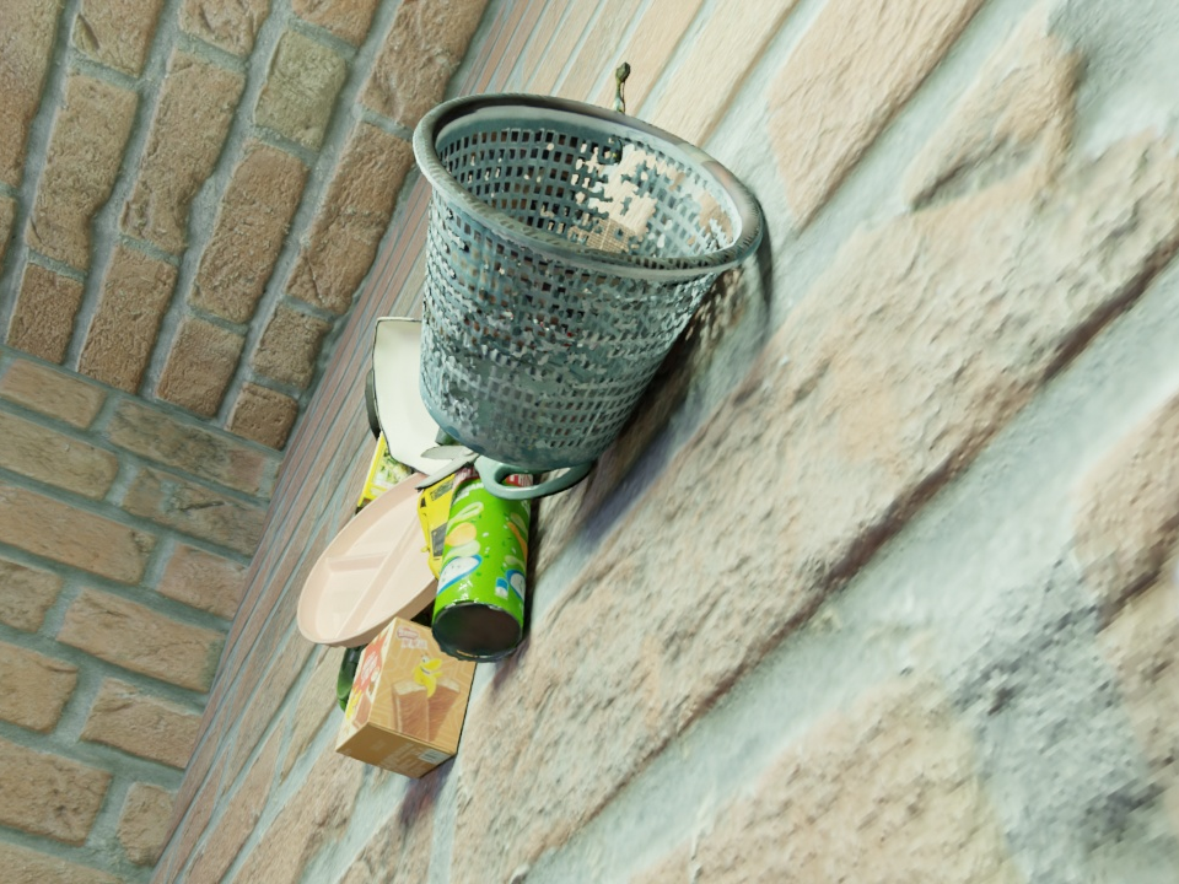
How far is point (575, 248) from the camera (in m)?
0.873
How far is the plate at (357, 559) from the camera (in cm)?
111.2
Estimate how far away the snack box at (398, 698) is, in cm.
92.9
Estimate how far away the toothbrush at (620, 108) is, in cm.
116.9
